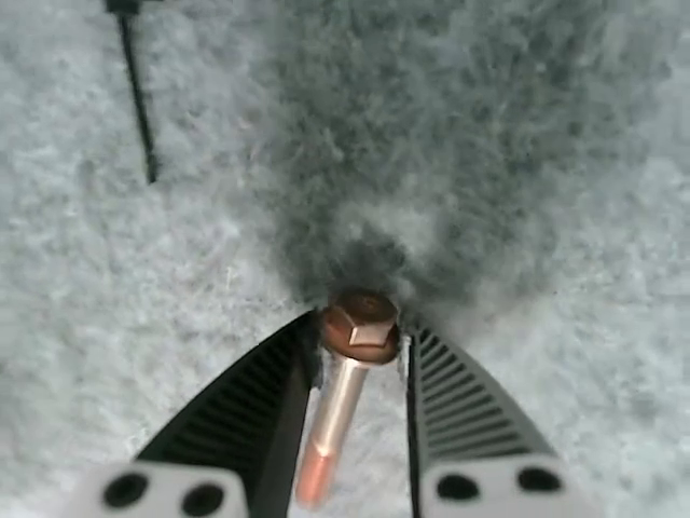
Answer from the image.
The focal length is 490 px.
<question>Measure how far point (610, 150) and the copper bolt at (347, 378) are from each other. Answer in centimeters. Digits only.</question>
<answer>7.8</answer>
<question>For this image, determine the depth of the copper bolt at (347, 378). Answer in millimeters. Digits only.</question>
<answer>116</answer>
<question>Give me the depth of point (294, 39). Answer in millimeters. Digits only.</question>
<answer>98</answer>
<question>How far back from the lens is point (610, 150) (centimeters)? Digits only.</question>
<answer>10.7</answer>
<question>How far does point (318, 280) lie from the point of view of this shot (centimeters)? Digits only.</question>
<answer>11.9</answer>
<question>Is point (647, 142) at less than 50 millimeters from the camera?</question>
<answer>No</answer>
